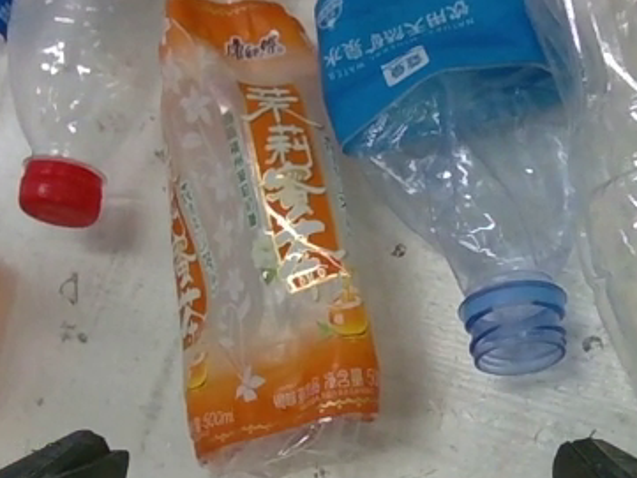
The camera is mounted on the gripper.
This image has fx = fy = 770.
1. Is the red cap at pixel 62,184 more than 5 centimetres wide?
A. Yes
B. No
B
2. In which horizontal direction must the red cap at pixel 62,184 be translated to be centred in the frame?
A. left
B. right
B
